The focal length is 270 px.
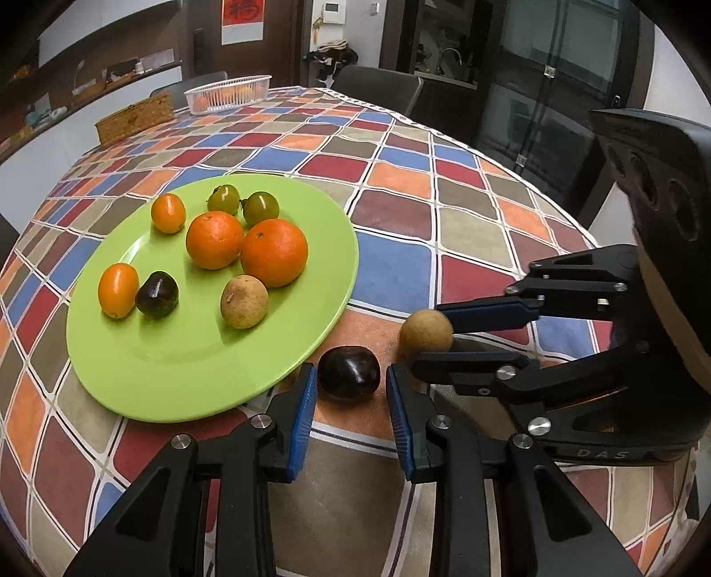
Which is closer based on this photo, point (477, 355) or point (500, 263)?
point (477, 355)

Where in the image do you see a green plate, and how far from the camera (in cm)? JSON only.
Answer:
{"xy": [186, 369], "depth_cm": 11.3}

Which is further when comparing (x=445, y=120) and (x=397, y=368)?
(x=445, y=120)

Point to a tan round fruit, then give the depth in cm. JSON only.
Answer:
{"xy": [425, 334], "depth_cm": 12.6}

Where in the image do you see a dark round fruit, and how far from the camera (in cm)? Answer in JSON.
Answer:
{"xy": [349, 374], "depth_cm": 11.4}

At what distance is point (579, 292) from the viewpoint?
99 mm

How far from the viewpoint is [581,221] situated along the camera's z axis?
82.4 cm

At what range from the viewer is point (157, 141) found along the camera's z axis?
1.280 ft

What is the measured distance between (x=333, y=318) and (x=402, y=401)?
0.184 feet

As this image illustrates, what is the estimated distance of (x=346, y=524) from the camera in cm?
8.9

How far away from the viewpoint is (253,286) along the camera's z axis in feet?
0.429

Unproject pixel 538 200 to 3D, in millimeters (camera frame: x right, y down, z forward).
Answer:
(266, -145, 306)

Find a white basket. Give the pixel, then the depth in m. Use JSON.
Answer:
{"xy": [229, 93], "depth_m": 0.523}

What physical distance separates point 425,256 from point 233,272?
136mm

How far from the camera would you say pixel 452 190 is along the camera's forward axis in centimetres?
27.7

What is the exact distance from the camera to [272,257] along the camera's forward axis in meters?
0.140

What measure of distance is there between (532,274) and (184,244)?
239 millimetres

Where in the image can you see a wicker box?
(133,118)

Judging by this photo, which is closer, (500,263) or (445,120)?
(500,263)

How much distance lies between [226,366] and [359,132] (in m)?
0.415

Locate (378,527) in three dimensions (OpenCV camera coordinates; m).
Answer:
(0.011, 0.098, 0.089)

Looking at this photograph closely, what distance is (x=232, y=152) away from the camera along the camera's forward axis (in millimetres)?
312
